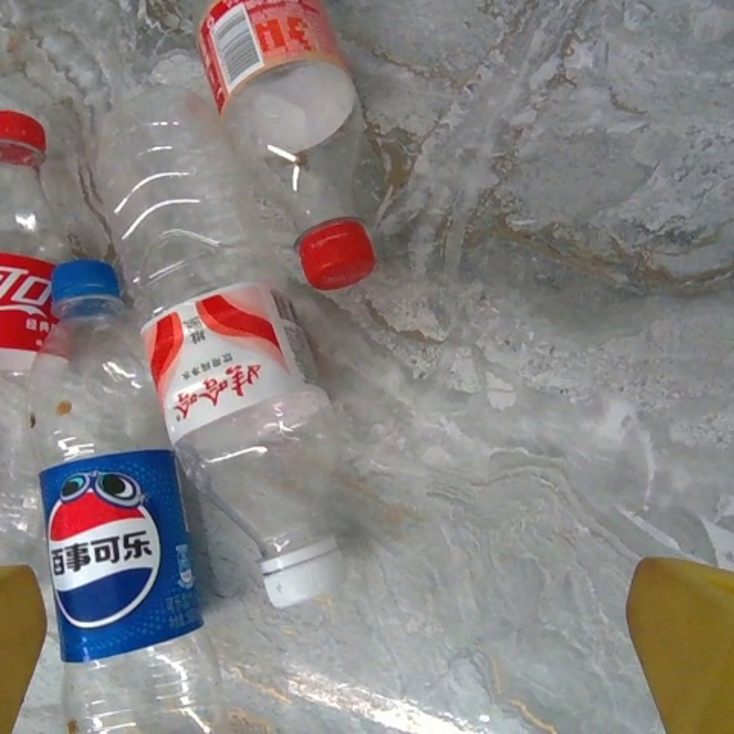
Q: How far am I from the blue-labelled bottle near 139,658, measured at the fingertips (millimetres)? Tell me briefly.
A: About 174 millimeters straight-line.
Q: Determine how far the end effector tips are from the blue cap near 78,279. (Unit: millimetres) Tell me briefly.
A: Estimated at 229 millimeters.
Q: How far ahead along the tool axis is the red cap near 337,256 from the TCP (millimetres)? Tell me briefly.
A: Roughly 165 millimeters.
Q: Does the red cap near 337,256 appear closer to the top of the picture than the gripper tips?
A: Yes.
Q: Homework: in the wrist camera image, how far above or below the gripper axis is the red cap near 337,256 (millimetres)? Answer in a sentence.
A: Move 10 millimeters up.
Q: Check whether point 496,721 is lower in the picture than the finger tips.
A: Yes.
